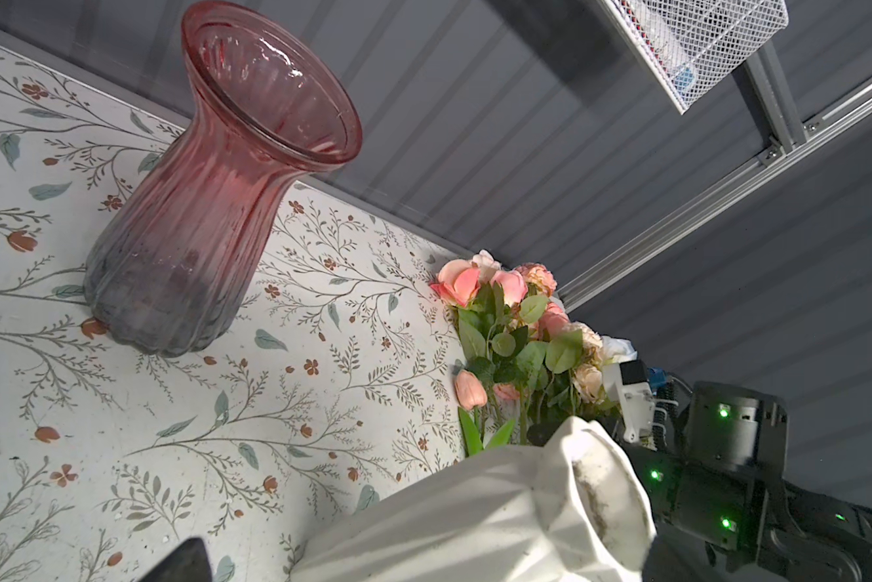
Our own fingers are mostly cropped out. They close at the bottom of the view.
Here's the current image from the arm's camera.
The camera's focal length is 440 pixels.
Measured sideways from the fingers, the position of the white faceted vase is 3cm right.
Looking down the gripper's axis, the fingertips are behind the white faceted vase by 8cm.
